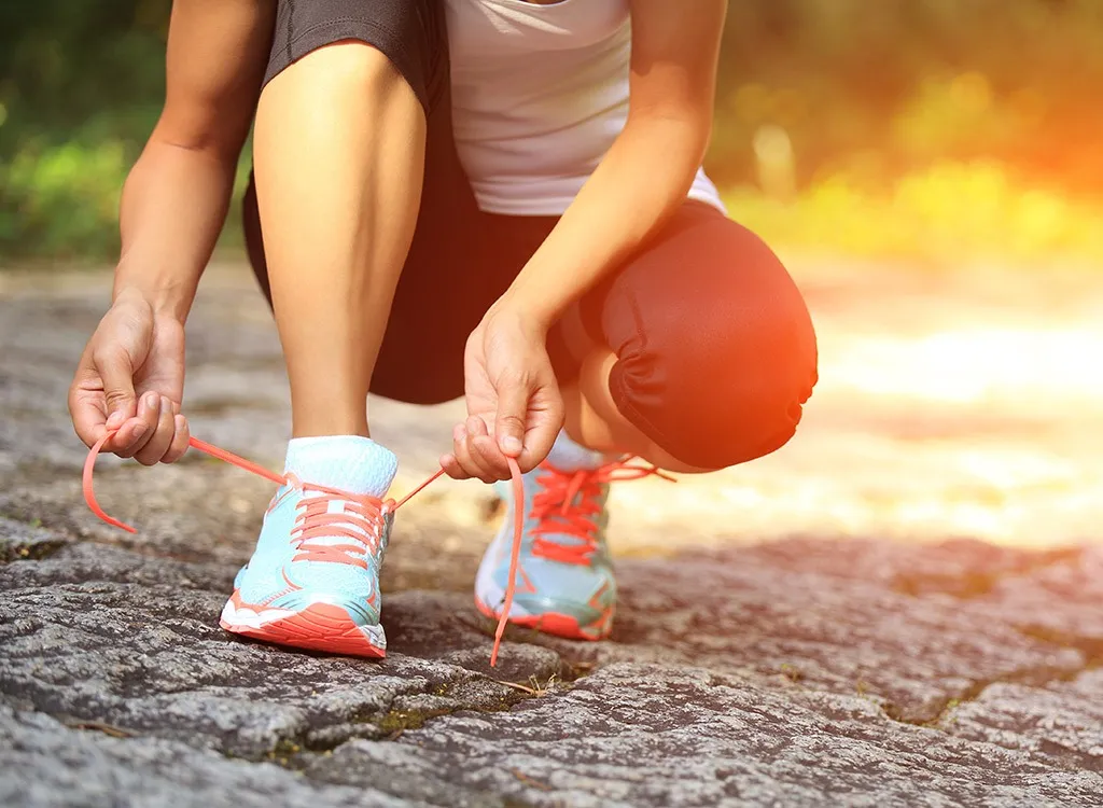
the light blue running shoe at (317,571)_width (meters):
0.09
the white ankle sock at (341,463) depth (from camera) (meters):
1.30
